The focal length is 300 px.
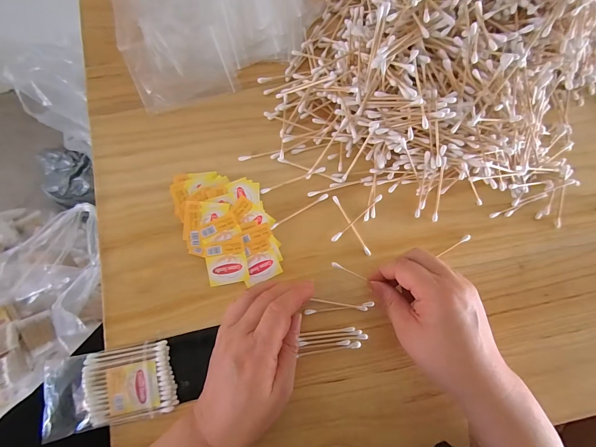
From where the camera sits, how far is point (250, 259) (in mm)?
300

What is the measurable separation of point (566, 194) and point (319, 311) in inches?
12.27

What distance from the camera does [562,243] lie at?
1.108 feet

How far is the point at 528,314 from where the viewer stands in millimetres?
329

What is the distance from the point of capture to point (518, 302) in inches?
13.00

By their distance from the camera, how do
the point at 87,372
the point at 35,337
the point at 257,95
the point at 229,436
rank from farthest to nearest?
the point at 35,337 → the point at 257,95 → the point at 87,372 → the point at 229,436

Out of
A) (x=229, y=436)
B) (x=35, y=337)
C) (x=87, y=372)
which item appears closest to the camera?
(x=229, y=436)

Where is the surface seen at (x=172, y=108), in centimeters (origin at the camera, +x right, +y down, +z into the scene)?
(-13.3, -12.2, 31.7)

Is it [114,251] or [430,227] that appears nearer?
[114,251]

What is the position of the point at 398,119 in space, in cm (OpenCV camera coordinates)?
(9.6, -10.0, 28.7)

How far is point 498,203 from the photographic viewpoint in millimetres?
337

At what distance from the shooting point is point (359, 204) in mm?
320

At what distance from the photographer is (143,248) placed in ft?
0.973

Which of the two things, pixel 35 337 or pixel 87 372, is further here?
pixel 35 337

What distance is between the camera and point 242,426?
22.0cm

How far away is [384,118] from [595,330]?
1.088ft

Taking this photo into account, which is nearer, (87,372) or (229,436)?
(229,436)

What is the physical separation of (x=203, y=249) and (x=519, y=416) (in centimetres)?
29.1

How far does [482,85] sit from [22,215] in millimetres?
921

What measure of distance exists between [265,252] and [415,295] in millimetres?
145

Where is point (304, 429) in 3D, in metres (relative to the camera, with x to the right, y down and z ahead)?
(0.006, 0.192, 0.280)

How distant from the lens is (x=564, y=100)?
1.158ft

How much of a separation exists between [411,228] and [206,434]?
0.266m
